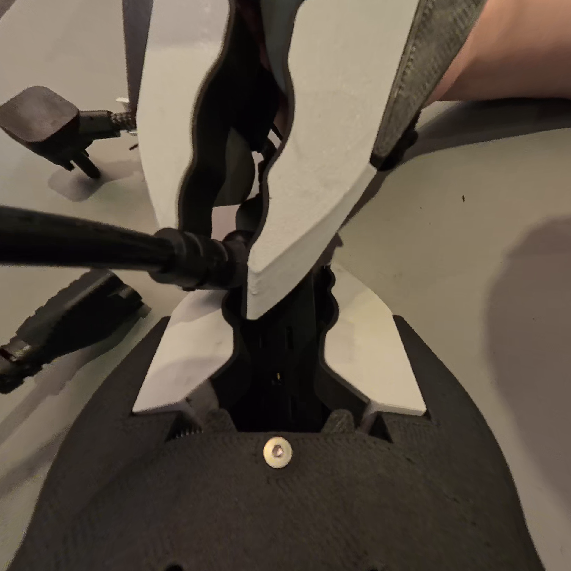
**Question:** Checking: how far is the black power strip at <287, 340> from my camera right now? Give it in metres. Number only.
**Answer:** 0.111

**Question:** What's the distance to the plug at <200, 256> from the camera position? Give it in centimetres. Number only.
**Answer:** 6.2

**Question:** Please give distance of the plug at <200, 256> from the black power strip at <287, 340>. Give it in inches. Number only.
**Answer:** 2.5

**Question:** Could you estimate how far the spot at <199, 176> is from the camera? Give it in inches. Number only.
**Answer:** 2.9

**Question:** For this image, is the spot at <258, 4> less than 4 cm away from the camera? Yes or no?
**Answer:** No.

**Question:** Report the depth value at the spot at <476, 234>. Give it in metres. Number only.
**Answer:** 0.161

